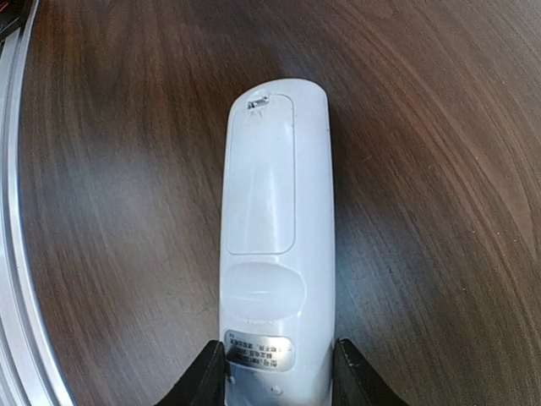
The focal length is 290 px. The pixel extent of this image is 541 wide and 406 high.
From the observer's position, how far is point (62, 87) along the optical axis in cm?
14.9

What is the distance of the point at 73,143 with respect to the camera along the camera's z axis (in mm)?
137

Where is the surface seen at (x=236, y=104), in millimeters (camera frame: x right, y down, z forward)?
(-16, -40, 114)

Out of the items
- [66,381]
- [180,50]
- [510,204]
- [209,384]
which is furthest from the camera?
[180,50]

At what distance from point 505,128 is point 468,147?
0.136 ft

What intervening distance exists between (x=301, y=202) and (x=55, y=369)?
0.158 m

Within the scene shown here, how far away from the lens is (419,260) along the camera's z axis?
0.392 feet

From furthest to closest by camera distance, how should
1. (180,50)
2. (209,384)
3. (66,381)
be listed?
(180,50), (66,381), (209,384)

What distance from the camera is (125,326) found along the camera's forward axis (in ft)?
0.372

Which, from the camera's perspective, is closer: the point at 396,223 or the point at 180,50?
the point at 396,223

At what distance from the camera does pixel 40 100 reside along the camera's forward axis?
0.483 ft

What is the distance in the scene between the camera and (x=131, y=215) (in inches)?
4.98

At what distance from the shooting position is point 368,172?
130 millimetres

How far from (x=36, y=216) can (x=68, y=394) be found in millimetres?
102

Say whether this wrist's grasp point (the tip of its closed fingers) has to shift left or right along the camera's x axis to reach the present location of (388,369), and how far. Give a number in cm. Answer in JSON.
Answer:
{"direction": "right", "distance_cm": 5.0}

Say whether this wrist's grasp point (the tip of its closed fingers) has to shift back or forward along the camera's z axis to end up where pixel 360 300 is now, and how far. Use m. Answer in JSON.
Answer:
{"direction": "forward", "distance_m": 0.024}

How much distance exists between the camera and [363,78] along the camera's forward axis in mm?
144

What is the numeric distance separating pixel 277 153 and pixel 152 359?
0.348ft

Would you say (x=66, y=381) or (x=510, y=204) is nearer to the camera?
(x=66, y=381)

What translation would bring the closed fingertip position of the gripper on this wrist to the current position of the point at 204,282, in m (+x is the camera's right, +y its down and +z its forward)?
(-0.032, -0.019, 0.027)

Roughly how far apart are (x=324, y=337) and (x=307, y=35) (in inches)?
6.20

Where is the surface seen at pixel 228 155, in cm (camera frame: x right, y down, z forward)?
(-1.8, -1.8, 10.9)

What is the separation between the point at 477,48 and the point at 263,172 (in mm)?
193

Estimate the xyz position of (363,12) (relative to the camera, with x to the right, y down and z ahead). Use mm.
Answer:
(60, -127, 158)

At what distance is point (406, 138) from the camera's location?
0.135 m

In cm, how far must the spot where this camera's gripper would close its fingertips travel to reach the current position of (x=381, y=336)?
5.0
